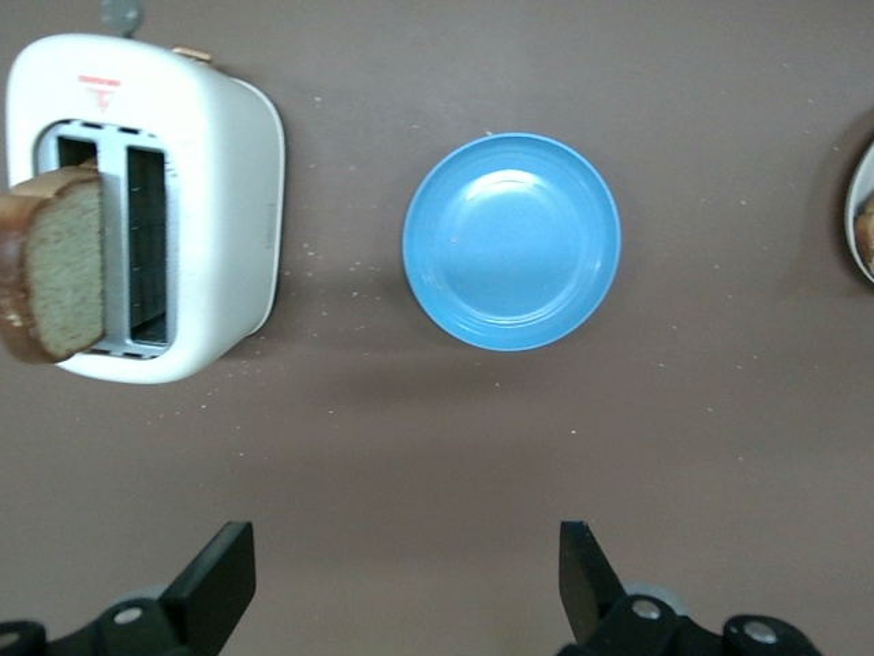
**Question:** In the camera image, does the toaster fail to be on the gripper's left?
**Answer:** No.

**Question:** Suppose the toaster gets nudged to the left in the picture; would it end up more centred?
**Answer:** No.

